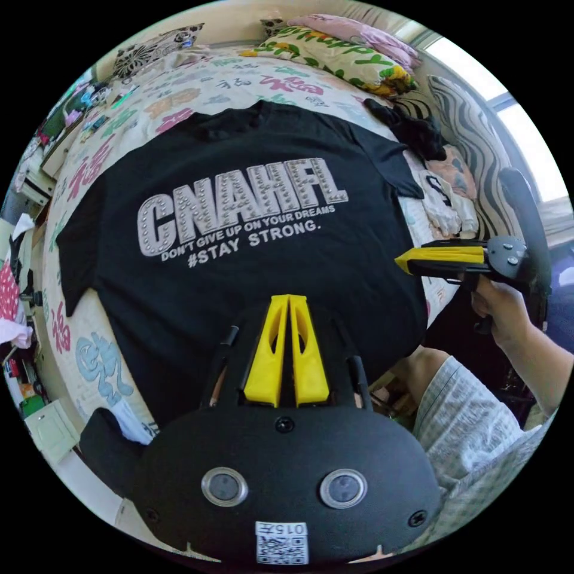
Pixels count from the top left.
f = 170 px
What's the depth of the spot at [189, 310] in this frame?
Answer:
223 mm
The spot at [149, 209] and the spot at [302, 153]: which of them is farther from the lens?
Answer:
The spot at [302, 153]
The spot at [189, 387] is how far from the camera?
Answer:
217 mm
